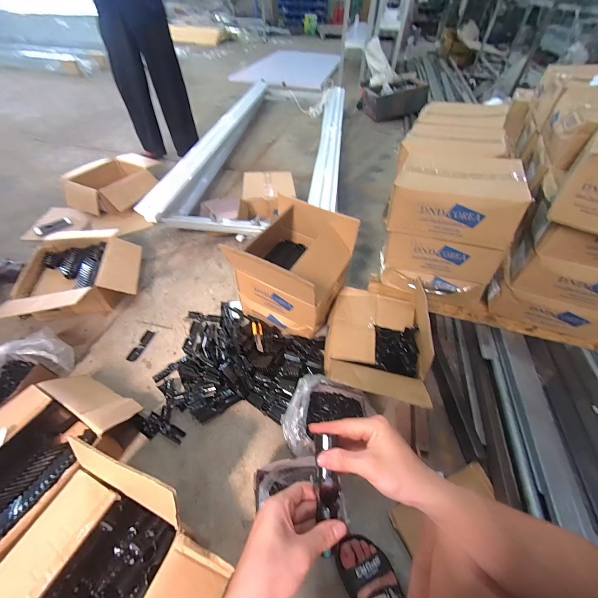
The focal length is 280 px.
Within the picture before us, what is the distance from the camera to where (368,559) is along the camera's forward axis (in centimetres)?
62.5

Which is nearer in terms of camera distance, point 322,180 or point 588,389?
point 588,389

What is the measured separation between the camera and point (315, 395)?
0.857 metres

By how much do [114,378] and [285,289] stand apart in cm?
64.6

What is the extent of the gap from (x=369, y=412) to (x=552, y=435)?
0.514m

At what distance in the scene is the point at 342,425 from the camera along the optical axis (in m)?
0.364

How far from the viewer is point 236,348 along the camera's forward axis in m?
0.943

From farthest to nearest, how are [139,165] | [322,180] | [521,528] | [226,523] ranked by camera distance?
[139,165] > [322,180] > [226,523] > [521,528]

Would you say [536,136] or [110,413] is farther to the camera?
[536,136]

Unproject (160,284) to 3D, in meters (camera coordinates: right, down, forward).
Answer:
(-0.598, -0.063, 1.221)

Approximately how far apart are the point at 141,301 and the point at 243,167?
4.230 feet

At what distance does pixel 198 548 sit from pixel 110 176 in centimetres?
190.7

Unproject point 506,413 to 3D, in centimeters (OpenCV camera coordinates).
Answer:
(62.0, 34.2, 84.9)

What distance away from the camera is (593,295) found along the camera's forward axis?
759 mm

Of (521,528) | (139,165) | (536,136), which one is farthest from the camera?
(139,165)

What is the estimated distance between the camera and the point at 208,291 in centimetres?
119.8

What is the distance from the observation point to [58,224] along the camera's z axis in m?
1.473

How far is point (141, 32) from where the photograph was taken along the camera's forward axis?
1.499 metres

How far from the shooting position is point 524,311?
89.3cm

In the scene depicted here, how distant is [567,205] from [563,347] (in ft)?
1.949

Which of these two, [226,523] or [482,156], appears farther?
[482,156]

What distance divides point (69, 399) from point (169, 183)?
3.891 ft

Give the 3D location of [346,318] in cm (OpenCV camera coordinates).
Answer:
(16.4, 6.6, 97.3)
